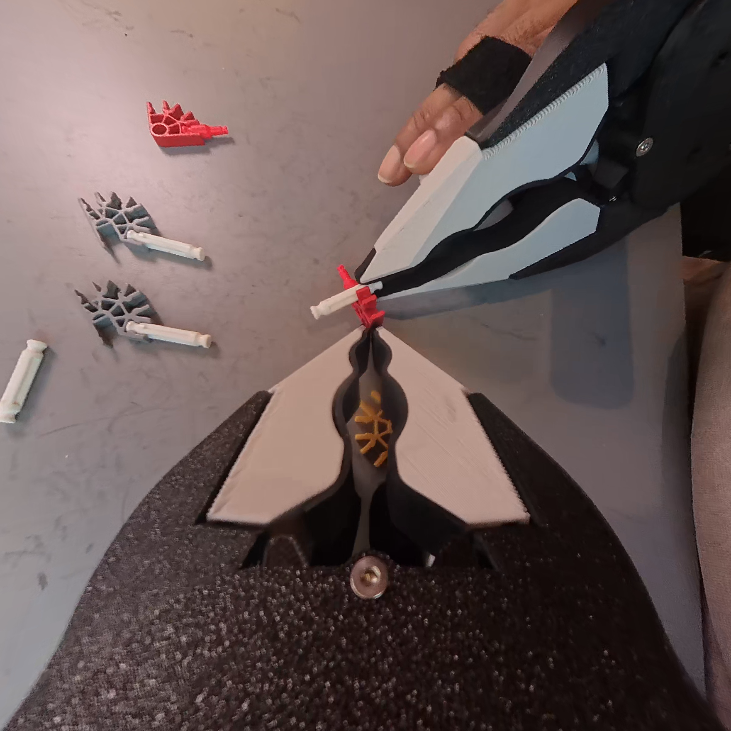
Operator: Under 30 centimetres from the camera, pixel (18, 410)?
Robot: yes
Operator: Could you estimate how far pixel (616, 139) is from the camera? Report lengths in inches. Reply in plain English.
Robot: The estimated depth of pixel (616, 139) from the camera is 4.8 inches.
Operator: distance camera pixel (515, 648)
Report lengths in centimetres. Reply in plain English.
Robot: The camera is separated from pixel (515, 648) by 4.4 centimetres.
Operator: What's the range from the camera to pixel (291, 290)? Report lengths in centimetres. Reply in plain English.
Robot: Pixel (291, 290) sits 16.4 centimetres from the camera.
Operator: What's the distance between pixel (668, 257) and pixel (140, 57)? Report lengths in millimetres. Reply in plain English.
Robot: A straight line from pixel (668, 257) to pixel (140, 57) would be 322 millimetres long.
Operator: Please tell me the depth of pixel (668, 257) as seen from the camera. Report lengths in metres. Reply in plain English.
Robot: From the viewpoint of this photo, pixel (668, 257) is 0.191 metres away.
